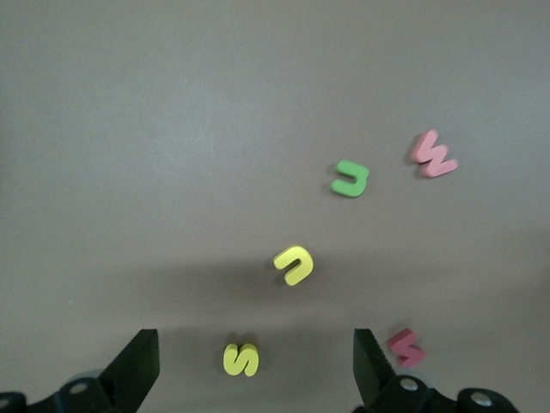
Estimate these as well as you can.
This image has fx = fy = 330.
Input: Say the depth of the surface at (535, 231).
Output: 27 cm
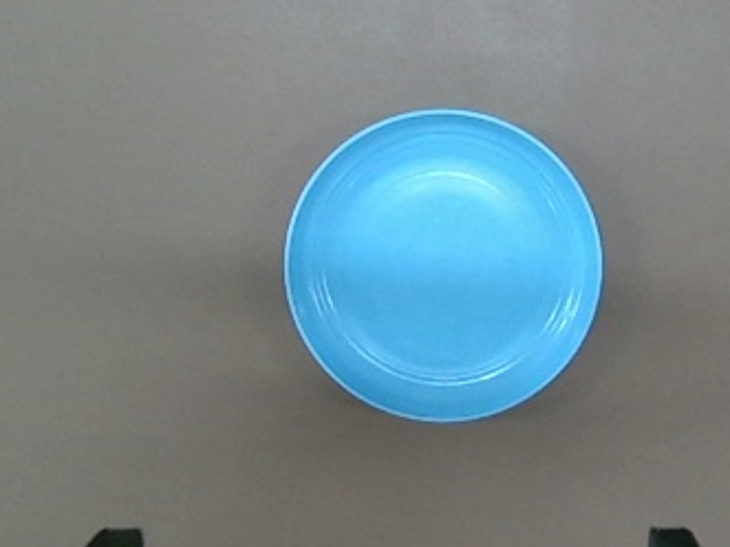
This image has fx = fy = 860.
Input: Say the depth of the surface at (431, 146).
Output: 53 cm
